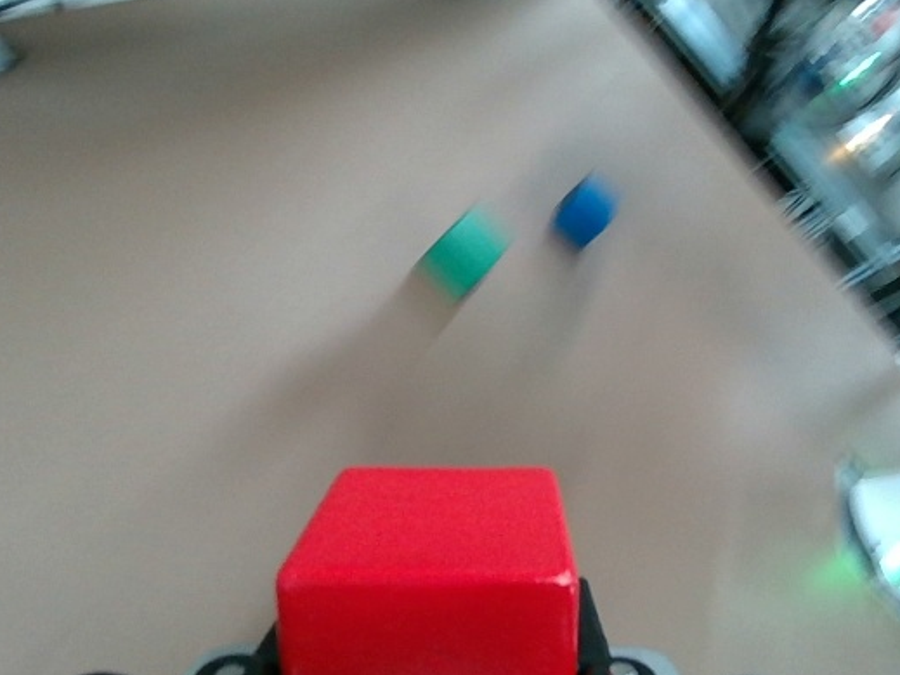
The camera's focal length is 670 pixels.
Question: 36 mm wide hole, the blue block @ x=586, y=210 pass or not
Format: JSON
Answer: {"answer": false}

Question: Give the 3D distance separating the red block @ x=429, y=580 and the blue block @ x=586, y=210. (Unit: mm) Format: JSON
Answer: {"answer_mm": 684}

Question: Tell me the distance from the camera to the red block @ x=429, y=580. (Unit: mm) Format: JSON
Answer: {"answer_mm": 110}

